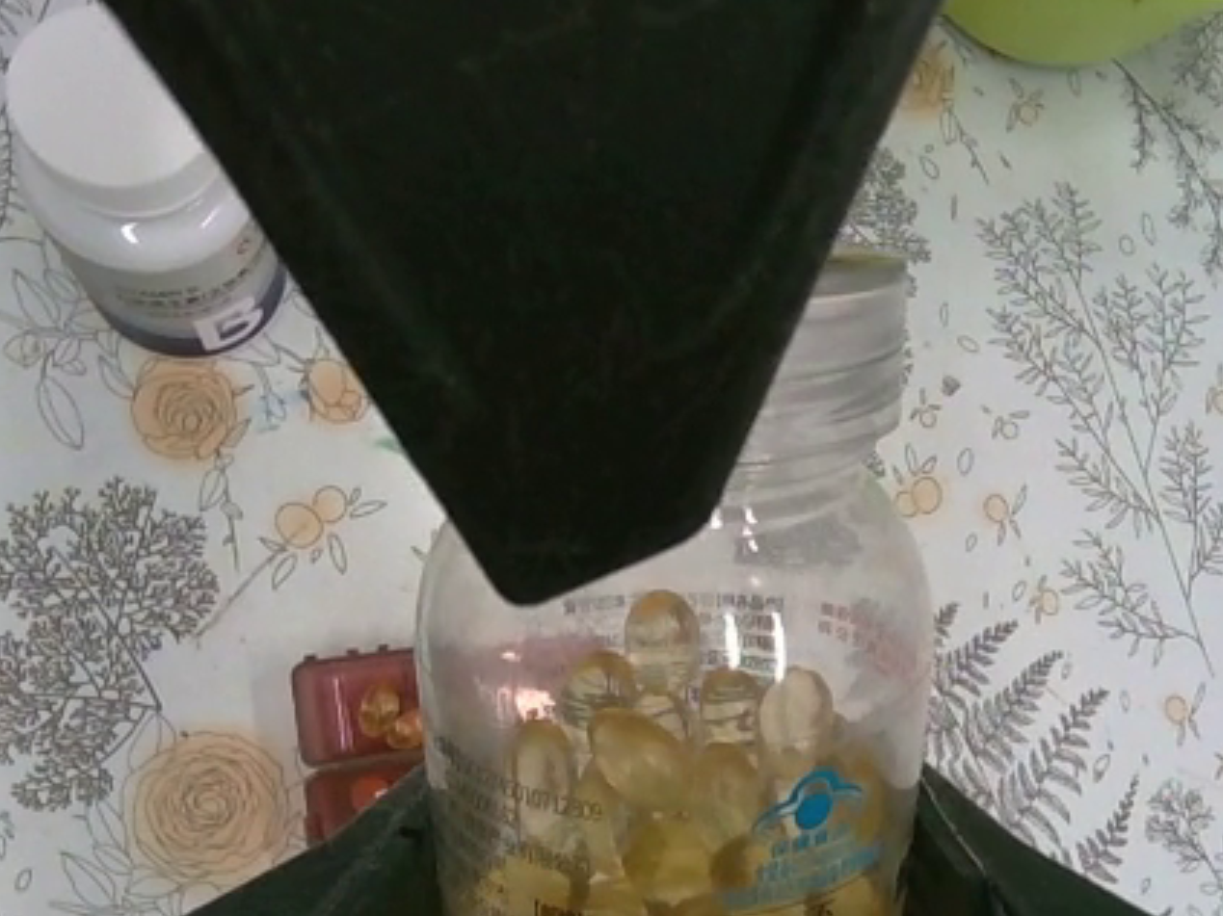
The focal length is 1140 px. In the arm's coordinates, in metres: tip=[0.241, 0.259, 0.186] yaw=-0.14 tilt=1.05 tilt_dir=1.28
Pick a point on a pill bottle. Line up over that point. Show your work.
Pill bottle: pixel (672, 752)
Where the gripper would land: (678, 774)
Gap right in the image ≈ -0.015 m
Gap up in the image ≈ 0.000 m
Image right, in the arm's axes = (cos(yaw), sin(yaw)) = (cos(-0.14), sin(-0.14)) = (0.990, -0.140)
Image up, in the arm's axes = (-sin(yaw), cos(yaw)) = (0.140, 0.990)
Move = gap right × image right + gap up × image up = -0.015 × (0.990, -0.140) + 0.000 × (0.140, 0.990) = (-0.015, 0.002) m
New position = tip + move = (0.241, 0.259) + (-0.015, 0.002) = (0.226, 0.261) m
Distance to move = √((-0.015)² + 0.002²) = 0.015 m
Lined up already (within 0.02 m)? 0.015 < 0.02, so yes
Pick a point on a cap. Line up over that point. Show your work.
Cap: pixel (93, 111)
Where the gripper would land: (678, 774)
Gap right in the image ≈ -0.100 m
Gap up in the image ≈ 0.130 m
Image right, in the arm's axes = (cos(yaw), sin(yaw)) = (cos(-0.14), sin(-0.14)) = (0.990, -0.140)
Image up, in the arm's axes = (-sin(yaw), cos(yaw)) = (0.140, 0.990)
Move = gap right × image right + gap up × image up = -0.100 × (0.990, -0.140) + 0.130 × (0.140, 0.990) = (-0.081, 0.143) m
New position = tip + move = (0.241, 0.259) + (-0.081, 0.143) = (0.160, 0.402) m
Distance to move = √((-0.081)² + 0.143²) = 0.164 m
Lined up already (within 0.02 m)? 0.164 ≥ 0.02, so no
